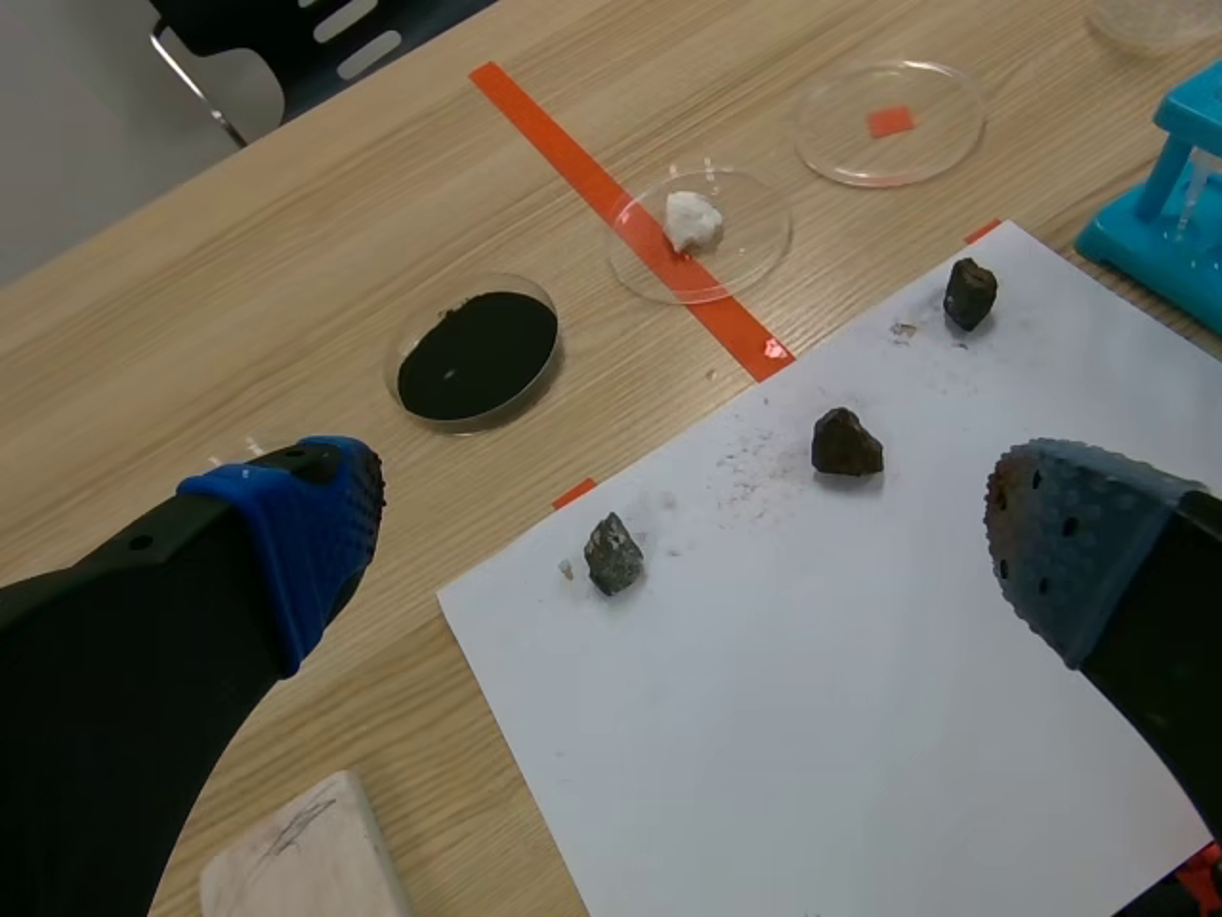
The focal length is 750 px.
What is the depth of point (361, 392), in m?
0.373
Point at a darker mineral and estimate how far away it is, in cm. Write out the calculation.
Pixel: (842, 447)
Edges: (812, 442), (879, 442)
Size in pixels = 879 - 812 = 67 px
Actual size ≈ 2.4 cm
Distance = focal length × actual size / size in pixels = 750 × 2.4 / 67 = 26.9 cm
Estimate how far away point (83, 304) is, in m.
0.465
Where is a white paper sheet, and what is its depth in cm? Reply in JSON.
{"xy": [812, 721], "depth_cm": 25.0}
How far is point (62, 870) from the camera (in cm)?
6.2
